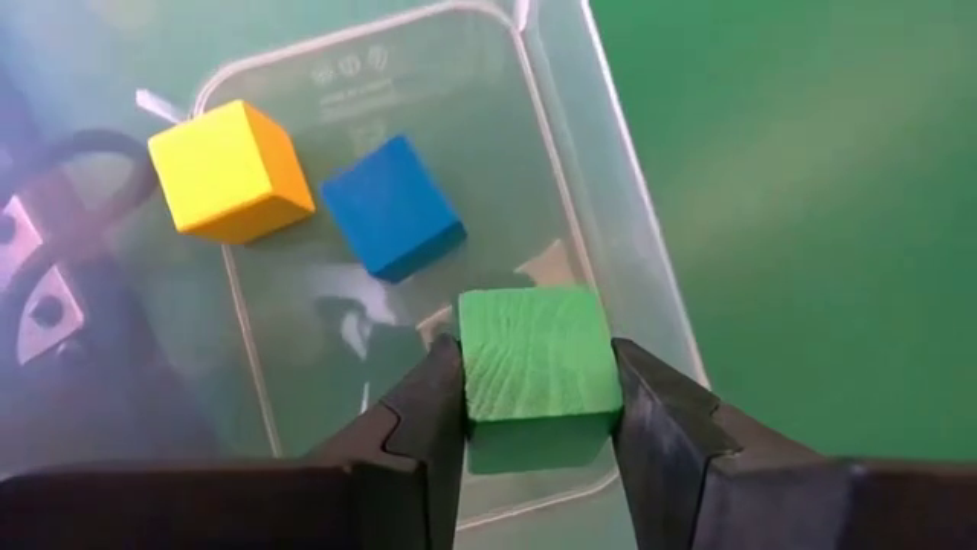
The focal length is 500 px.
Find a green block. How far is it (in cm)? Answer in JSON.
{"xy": [541, 367], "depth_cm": 9.3}
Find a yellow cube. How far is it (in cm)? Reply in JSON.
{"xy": [225, 161], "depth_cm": 14.2}
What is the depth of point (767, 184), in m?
0.169
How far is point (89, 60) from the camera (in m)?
0.181
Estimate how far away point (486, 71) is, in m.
0.174
